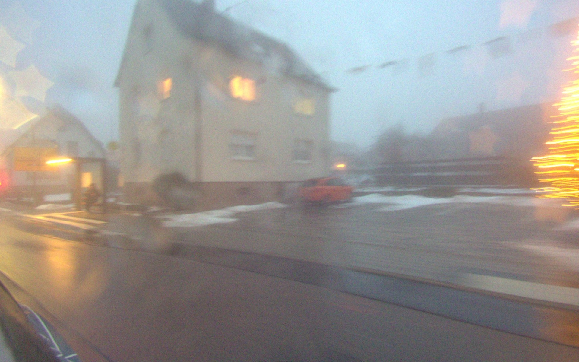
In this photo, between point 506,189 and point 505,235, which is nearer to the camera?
point 505,235

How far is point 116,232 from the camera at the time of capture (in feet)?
30.5

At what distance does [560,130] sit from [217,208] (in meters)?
11.8

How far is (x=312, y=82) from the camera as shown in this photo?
1.20 meters

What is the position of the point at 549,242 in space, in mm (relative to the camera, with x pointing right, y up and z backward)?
(5285, -1219, -6001)

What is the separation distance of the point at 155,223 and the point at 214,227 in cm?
219

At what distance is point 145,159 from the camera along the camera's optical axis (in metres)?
16.0

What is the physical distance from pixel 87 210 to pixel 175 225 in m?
5.97

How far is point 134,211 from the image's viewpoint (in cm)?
1348

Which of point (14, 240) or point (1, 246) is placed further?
point (14, 240)

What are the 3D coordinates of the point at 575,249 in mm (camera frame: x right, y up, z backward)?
(5328, -1242, -5522)

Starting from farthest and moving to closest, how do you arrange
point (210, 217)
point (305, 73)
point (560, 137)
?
point (210, 217)
point (560, 137)
point (305, 73)

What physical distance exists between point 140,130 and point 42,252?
469 inches

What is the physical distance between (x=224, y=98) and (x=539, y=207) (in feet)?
49.1

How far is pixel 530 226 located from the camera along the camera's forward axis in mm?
7699

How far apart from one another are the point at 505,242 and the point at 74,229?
12171mm

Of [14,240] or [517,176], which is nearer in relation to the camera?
[14,240]

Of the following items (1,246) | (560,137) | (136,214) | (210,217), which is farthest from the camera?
(136,214)

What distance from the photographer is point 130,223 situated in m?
10.5

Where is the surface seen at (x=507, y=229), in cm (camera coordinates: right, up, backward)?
(551, -120, -746)

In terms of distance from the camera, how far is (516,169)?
55.4ft

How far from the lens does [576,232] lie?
22.3 feet

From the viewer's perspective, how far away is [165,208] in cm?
1456
